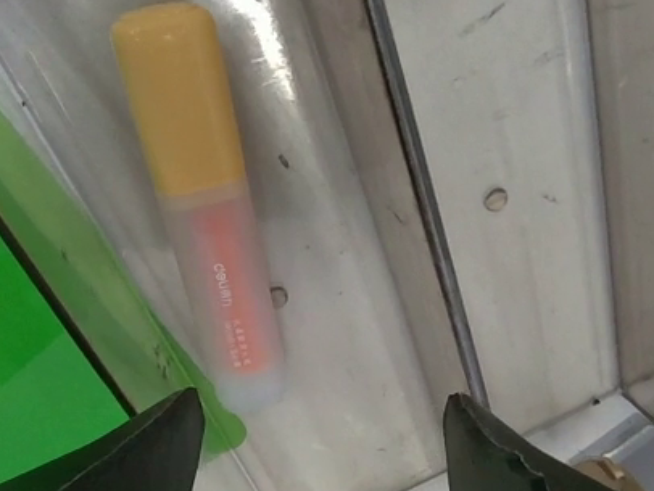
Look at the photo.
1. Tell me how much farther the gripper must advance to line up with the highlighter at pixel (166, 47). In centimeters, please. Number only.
5.7
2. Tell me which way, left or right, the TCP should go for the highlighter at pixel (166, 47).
left
